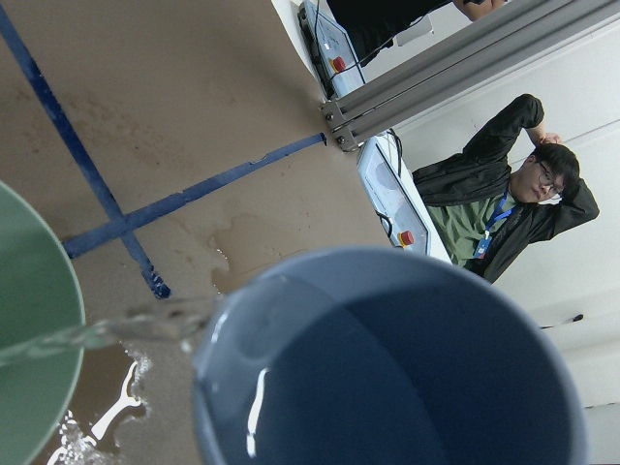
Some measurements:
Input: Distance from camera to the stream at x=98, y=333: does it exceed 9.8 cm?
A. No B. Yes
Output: B
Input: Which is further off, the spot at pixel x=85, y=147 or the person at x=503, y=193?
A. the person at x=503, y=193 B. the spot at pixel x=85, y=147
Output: A
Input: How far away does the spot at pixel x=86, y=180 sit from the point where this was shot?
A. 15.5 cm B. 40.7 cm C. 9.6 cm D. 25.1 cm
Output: D
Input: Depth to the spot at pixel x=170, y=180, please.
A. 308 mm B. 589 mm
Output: A
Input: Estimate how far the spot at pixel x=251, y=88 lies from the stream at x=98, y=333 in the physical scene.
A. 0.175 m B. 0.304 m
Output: B
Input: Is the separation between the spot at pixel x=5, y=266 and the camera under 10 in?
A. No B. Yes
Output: B
